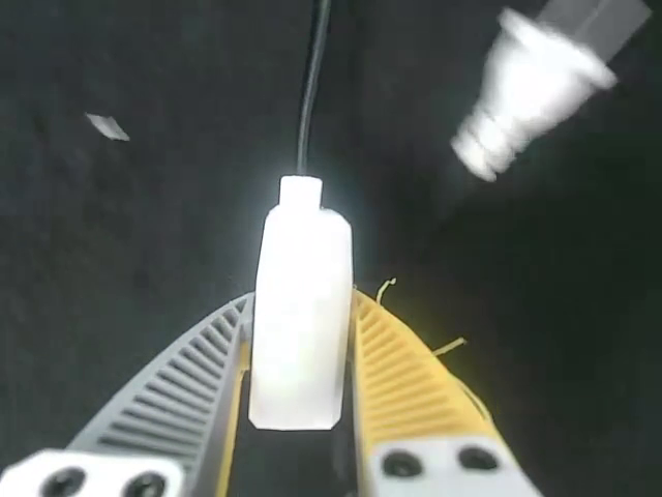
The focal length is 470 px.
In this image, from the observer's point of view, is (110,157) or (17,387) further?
(17,387)

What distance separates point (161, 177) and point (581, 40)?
0.103 meters

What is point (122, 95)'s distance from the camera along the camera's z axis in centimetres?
11.2

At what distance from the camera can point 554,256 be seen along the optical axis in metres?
0.138

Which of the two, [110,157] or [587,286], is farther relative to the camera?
[587,286]

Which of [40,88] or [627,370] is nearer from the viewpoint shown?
[40,88]

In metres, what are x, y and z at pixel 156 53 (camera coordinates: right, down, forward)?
(-0.037, -0.043, 0.107)

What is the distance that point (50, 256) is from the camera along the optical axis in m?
0.133

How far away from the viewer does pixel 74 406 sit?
0.529 feet

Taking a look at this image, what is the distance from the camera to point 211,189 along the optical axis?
0.124 metres

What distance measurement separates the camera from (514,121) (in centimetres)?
11.9

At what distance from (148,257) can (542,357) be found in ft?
0.424

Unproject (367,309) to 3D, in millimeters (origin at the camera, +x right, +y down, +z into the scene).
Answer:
(12, 17, 117)

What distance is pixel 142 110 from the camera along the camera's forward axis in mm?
114

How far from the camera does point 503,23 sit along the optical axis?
10.8cm

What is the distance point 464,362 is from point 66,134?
0.135 metres

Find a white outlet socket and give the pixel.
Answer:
(300,311)

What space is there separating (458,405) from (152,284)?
0.300ft
